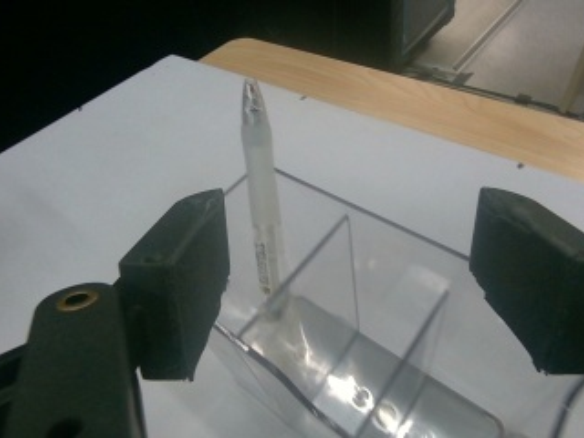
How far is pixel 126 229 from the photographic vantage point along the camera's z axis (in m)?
0.298

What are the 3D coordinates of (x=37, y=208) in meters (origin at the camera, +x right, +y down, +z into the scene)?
(-0.201, -0.008, 0.330)

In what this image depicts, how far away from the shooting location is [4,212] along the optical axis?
333 millimetres

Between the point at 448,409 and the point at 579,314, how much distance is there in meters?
0.135

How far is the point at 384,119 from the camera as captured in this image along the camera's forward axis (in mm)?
369

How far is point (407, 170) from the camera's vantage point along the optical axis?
291mm

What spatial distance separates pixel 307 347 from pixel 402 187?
134 millimetres

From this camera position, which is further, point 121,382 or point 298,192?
point 298,192

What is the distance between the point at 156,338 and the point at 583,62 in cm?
160.7

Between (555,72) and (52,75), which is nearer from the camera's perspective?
(52,75)

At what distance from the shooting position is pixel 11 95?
571 mm

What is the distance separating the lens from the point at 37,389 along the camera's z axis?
0.052 m

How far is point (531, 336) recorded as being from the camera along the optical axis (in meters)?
0.078

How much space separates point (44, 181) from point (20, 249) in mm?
75

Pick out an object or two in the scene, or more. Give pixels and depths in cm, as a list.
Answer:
- white pen [261, 192]: 15.3 cm

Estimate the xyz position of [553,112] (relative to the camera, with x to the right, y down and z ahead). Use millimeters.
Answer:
(945, -386, 1355)

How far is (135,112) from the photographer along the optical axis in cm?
40.8

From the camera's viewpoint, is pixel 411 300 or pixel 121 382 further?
pixel 411 300
